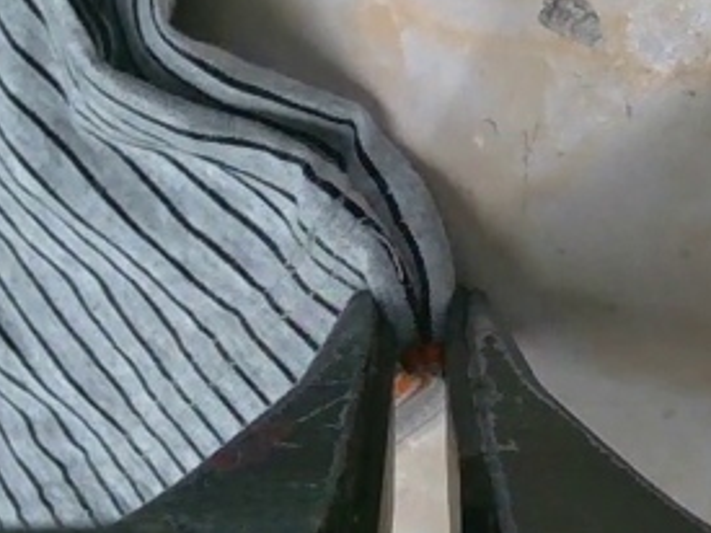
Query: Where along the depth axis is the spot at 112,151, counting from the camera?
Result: Approximately 16.9 centimeters.
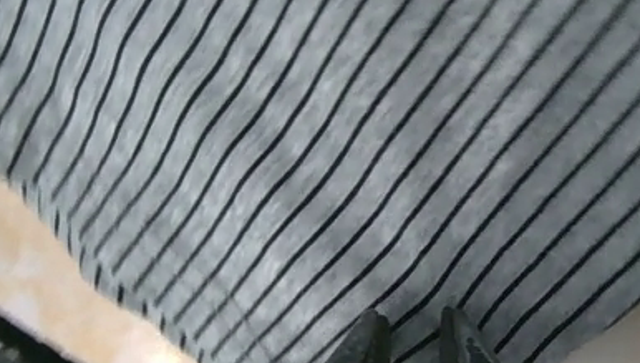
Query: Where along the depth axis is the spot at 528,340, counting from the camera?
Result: Approximately 14.0 centimeters.
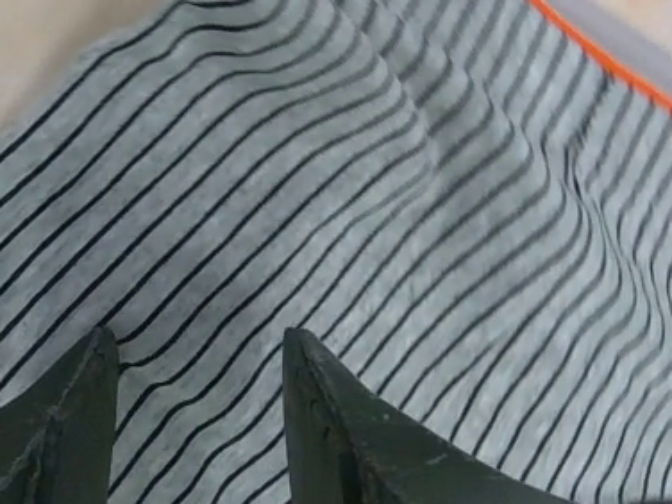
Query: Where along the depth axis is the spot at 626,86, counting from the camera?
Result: Approximately 20.4 centimeters.
